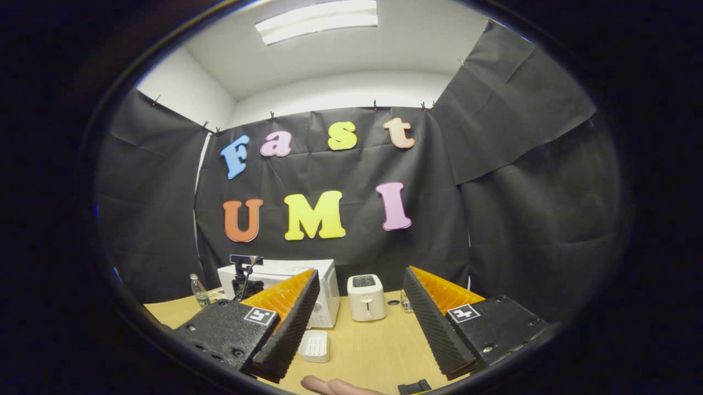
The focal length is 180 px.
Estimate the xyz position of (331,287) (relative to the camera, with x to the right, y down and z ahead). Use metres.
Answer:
(-0.081, 0.362, 0.574)

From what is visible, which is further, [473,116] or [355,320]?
[473,116]

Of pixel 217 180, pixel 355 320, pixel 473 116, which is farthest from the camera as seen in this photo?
pixel 217 180

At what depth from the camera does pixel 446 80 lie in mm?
1443

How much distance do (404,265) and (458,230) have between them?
41.1 centimetres

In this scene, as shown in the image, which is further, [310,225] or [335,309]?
[310,225]

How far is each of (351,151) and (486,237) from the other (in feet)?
3.272

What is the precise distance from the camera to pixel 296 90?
1.500 meters

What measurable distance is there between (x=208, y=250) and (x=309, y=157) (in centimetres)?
97.6

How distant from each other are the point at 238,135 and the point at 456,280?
6.363 feet

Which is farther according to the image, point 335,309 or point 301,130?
point 301,130

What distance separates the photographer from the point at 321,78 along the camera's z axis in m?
1.567

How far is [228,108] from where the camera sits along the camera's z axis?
59.11 inches

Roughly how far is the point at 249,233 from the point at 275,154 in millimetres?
617

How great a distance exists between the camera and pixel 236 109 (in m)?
1.481

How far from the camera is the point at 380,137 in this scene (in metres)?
1.088

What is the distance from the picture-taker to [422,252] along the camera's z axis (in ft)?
3.033

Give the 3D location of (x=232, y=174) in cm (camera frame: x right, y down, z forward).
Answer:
(-83.5, -21.5, 99.2)

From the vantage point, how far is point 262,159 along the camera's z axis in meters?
1.058

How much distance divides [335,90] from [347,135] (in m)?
0.859

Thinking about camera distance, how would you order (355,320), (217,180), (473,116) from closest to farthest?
(355,320)
(473,116)
(217,180)

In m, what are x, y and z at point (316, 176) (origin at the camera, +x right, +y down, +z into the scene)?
(-0.225, -0.175, 1.045)

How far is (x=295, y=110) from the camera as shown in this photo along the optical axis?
4.179ft
